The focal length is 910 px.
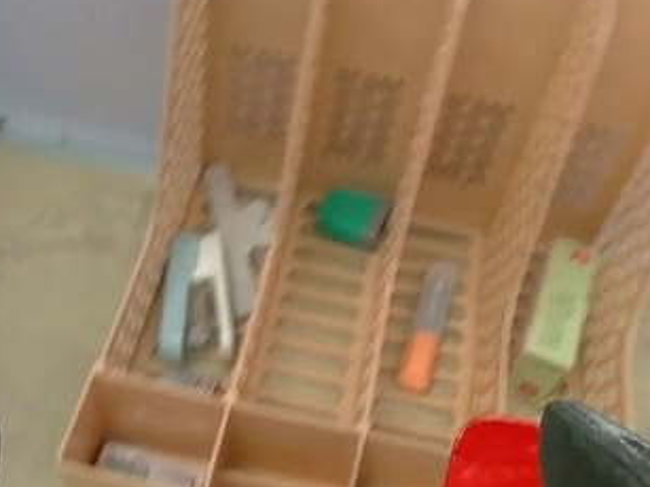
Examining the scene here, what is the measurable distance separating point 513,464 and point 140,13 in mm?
490

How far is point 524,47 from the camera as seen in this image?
611 mm

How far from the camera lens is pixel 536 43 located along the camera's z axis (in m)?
0.60

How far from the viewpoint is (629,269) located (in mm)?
619

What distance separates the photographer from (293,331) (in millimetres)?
669

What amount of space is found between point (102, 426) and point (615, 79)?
405 mm

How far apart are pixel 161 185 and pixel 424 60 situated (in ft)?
0.66

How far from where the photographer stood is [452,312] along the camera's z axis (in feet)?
2.29

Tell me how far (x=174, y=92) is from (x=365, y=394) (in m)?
0.22

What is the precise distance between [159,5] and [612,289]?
38.3 centimetres

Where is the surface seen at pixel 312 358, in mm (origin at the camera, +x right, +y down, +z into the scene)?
(-10, 83, 656)

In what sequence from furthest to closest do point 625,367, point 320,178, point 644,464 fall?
point 320,178, point 625,367, point 644,464

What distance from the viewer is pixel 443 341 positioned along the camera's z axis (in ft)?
2.23

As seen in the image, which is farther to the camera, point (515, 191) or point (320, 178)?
point (320, 178)

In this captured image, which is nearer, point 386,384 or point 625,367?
point 625,367

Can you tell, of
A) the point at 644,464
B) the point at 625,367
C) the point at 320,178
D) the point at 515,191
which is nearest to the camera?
the point at 644,464

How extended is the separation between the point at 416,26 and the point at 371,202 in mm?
166

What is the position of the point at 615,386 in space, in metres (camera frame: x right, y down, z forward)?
(0.188, 0.093, 0.590)

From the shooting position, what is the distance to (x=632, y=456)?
113 mm

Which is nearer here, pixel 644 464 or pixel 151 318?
pixel 644 464

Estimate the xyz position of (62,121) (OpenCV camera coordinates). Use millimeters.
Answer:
(-222, -102, 769)

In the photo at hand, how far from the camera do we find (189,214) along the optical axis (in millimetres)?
719

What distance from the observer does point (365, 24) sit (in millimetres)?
617
